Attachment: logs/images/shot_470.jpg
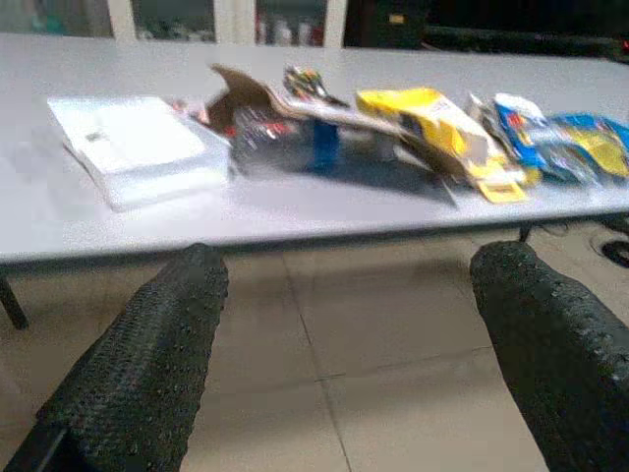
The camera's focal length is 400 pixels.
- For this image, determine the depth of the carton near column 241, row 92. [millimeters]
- 352 millimetres
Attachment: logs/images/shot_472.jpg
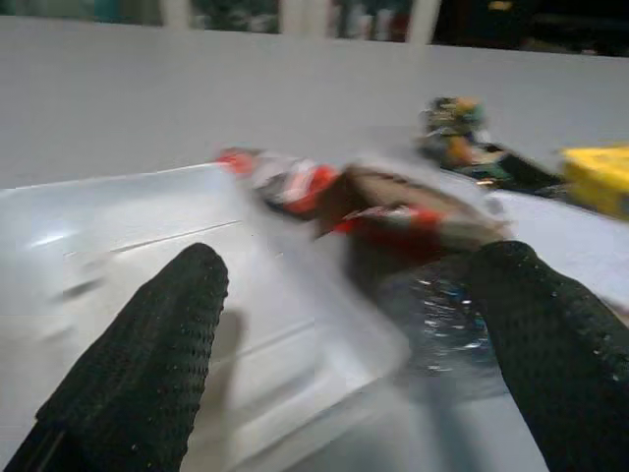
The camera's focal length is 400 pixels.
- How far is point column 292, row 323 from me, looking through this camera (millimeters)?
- 145 millimetres
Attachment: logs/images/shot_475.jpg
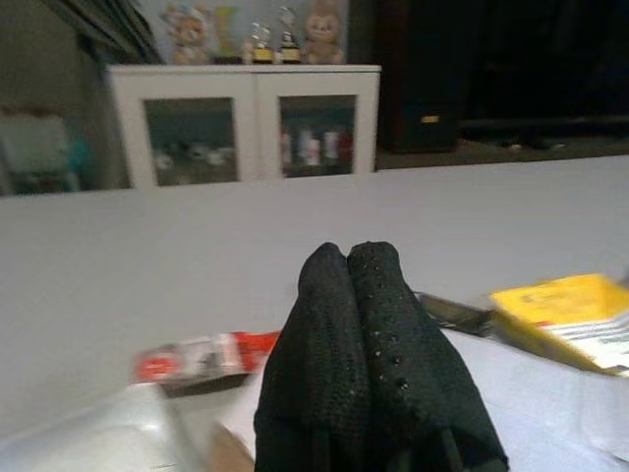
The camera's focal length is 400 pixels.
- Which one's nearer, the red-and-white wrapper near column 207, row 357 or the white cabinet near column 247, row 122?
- the red-and-white wrapper
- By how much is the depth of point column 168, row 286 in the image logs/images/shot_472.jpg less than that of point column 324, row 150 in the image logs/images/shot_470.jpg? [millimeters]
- 291 millimetres
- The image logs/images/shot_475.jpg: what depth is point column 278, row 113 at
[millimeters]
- 1055 millimetres
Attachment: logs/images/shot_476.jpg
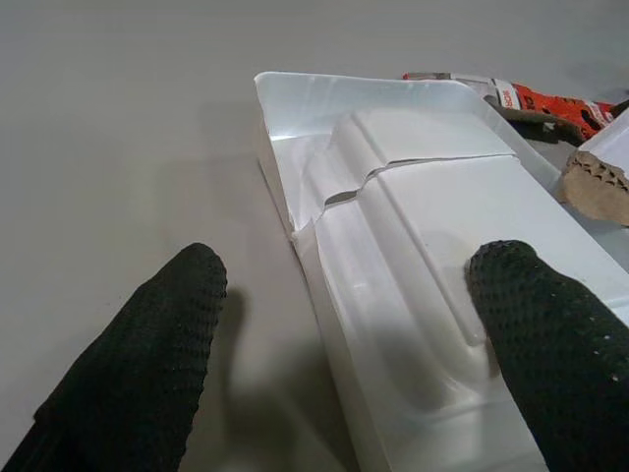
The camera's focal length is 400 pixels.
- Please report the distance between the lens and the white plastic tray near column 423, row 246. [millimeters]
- 108 millimetres
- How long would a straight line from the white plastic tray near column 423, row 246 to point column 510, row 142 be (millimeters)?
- 81 millimetres
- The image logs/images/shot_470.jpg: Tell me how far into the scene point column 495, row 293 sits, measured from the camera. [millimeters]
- 90 millimetres
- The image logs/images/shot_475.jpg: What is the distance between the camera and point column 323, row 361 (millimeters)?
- 61 millimetres
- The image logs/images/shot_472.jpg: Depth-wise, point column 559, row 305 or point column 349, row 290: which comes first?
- point column 559, row 305
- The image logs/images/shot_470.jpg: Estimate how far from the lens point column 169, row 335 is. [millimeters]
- 68 millimetres
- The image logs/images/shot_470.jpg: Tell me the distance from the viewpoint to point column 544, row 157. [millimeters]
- 382 millimetres
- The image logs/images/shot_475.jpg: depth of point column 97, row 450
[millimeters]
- 188 millimetres
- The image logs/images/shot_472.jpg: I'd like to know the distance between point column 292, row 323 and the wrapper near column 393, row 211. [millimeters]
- 59 millimetres
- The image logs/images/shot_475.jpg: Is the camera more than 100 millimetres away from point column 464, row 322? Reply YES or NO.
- YES
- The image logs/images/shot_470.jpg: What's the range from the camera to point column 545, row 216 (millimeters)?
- 363 millimetres
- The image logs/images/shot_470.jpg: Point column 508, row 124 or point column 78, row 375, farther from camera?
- point column 508, row 124
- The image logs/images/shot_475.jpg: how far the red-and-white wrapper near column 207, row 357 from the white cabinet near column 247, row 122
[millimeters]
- 869 millimetres
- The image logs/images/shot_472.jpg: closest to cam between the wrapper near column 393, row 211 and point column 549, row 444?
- point column 549, row 444
